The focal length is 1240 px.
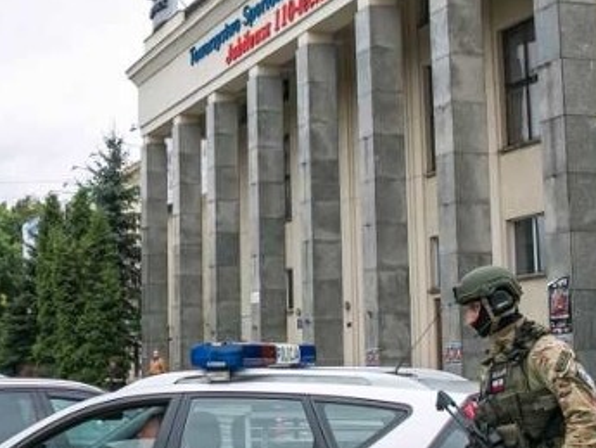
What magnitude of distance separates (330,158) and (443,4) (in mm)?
6783

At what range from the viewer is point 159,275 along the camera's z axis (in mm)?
42667

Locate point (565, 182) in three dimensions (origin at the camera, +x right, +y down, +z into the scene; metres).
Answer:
(4.51, -0.69, 21.59)

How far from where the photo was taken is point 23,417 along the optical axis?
30.5ft

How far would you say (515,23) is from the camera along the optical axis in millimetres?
28371

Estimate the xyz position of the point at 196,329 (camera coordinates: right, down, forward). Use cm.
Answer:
(-334, 345, 4039)

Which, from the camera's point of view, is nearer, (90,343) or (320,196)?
(320,196)

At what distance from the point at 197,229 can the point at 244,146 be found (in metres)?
4.20

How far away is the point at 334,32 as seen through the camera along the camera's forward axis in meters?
32.3

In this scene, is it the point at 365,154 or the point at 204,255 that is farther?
the point at 204,255

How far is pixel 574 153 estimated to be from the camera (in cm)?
2167

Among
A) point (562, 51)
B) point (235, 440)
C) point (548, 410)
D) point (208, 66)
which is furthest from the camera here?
point (208, 66)

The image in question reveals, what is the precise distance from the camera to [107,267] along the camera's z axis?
45469 mm

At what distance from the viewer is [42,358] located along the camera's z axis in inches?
1954

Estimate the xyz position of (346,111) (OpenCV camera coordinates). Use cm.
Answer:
(137, -324, 3628)

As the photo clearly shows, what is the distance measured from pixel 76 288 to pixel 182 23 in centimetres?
1163

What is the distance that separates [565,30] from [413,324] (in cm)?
1235

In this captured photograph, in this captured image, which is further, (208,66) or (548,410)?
(208,66)

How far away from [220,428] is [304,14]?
2628 cm

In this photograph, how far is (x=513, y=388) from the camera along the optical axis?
17.3ft

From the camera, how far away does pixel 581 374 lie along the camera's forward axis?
5216 mm

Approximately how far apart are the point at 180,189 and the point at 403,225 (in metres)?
14.2

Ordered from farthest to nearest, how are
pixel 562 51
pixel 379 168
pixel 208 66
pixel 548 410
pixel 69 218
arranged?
pixel 69 218 > pixel 208 66 > pixel 379 168 > pixel 562 51 > pixel 548 410
